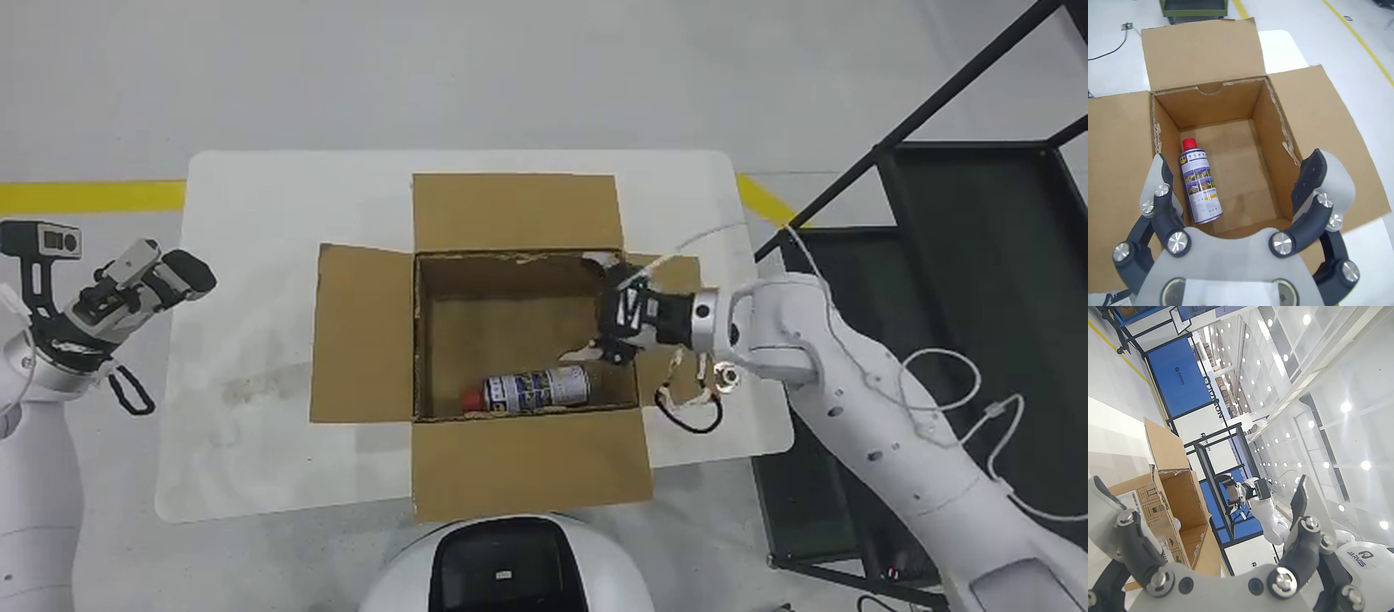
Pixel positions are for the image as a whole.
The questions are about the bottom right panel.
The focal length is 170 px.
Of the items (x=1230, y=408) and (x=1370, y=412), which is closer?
(x=1370, y=412)

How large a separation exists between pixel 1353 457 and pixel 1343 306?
3399 mm

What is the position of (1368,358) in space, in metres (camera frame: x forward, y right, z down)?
(3.761, 2.778, -2.175)

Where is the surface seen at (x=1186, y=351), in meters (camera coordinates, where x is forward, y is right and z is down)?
(3.375, -1.133, -2.236)

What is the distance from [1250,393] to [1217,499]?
5.568m

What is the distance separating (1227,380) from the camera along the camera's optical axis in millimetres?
5810

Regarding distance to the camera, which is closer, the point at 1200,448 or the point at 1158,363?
the point at 1200,448

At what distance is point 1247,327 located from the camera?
4797 millimetres

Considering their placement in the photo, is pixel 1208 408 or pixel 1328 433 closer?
pixel 1208 408

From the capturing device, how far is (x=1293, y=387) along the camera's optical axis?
15.845 ft

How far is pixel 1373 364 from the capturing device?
373.5cm

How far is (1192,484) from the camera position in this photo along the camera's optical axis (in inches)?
22.81

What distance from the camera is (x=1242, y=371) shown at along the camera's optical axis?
5.832 metres

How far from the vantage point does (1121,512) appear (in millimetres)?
76

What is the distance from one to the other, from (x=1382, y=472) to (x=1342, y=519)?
205.0 cm

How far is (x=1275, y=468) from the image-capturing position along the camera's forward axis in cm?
670.0

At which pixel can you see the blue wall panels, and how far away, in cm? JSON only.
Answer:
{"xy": [1165, 376], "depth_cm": 335.0}

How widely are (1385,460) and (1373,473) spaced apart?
0.447 meters
